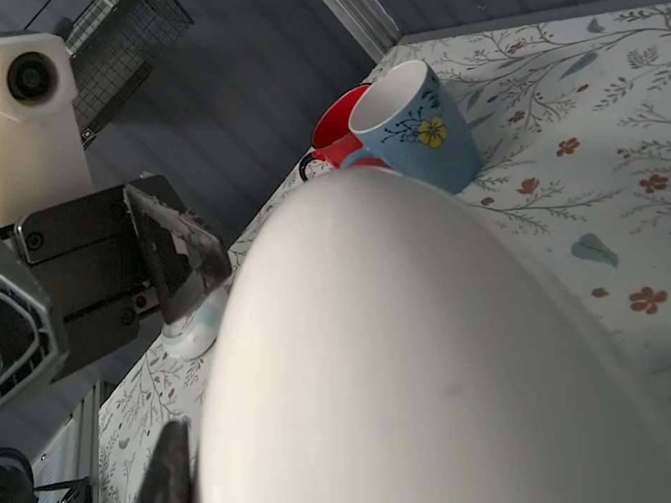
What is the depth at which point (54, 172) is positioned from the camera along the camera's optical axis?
19.8 centimetres

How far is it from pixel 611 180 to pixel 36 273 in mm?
372

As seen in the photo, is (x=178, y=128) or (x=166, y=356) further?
(x=178, y=128)

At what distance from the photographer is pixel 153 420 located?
1.936 feet

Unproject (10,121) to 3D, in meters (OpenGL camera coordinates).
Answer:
(-0.136, 0.050, -0.172)

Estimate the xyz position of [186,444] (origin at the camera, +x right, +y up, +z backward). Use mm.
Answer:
(-27, -32, -87)

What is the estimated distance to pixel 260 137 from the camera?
31.00 inches

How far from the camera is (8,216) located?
0.19 metres

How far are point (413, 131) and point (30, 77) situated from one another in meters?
0.31

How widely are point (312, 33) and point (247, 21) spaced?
0.11 m

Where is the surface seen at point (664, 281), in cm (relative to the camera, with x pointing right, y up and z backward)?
(17.5, -1.1, -32.7)

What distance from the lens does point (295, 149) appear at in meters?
0.82

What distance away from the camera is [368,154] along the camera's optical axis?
1.482ft

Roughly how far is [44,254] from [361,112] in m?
0.34

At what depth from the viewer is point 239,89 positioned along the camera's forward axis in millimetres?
749

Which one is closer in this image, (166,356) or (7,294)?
(7,294)

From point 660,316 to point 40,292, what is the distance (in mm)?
316

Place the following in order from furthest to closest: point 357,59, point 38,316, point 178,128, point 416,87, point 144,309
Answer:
point 357,59 > point 178,128 > point 416,87 > point 144,309 > point 38,316

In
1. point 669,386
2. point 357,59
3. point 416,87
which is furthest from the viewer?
point 357,59

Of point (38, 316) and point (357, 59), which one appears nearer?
point (38, 316)

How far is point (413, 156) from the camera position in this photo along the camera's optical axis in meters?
0.44

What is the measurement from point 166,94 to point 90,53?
12.9 cm

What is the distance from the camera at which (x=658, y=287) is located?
0.33 meters
